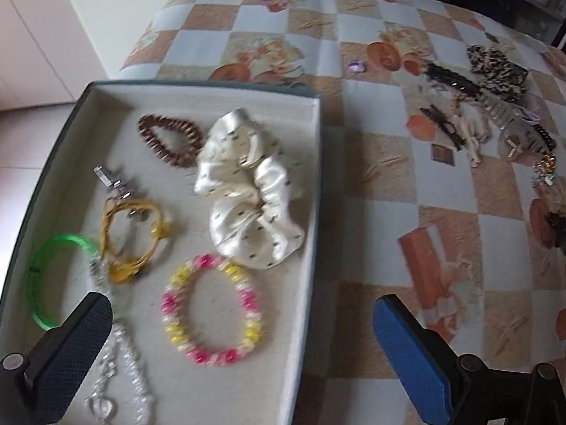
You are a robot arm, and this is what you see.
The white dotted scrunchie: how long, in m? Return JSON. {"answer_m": 0.101}
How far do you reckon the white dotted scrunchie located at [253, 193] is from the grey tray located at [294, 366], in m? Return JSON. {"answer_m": 0.113}
